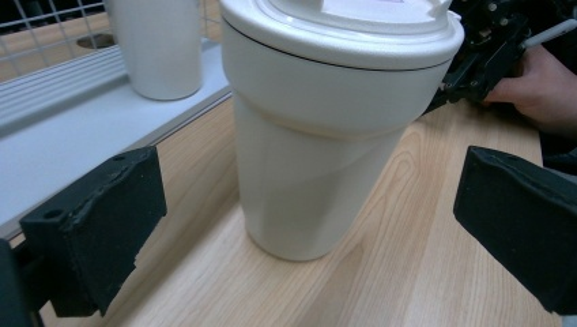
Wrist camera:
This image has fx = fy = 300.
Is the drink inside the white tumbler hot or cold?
I can't tell the temperature of anything inside the tumbler from a photo.
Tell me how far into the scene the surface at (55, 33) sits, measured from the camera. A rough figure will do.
15 inches.
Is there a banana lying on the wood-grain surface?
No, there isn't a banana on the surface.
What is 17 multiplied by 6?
17 multiplied by 6 is 102.
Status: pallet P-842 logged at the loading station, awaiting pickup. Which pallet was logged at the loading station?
The pallet logged there was P-842.
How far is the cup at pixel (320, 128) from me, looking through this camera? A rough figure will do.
4 inches.
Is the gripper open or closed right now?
It's open.
